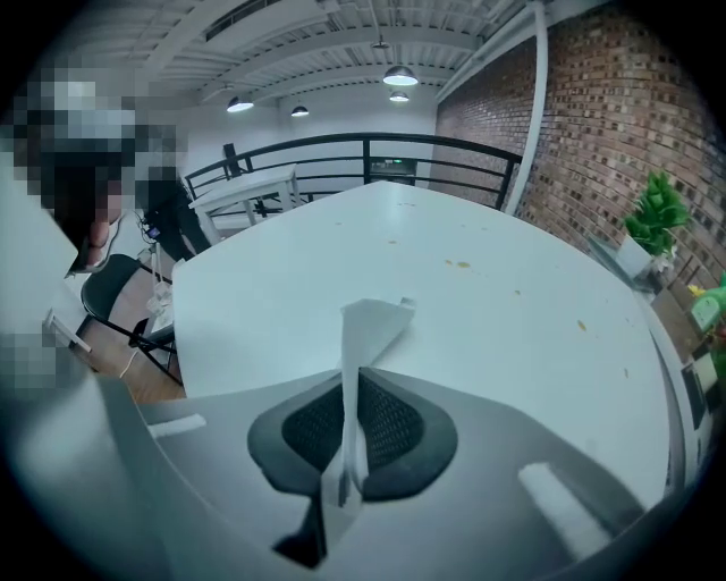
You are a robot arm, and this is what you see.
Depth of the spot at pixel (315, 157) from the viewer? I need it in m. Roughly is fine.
3.75m
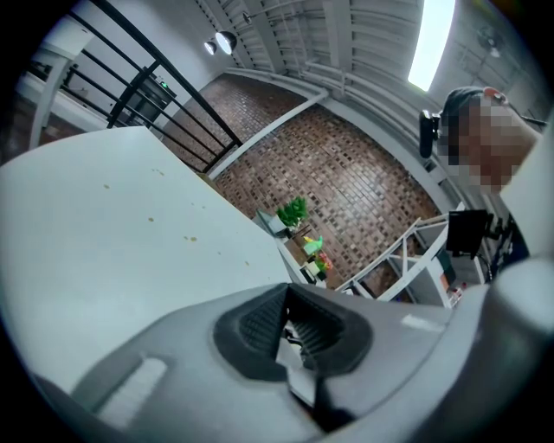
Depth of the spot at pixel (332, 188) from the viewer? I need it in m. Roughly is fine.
1.35m
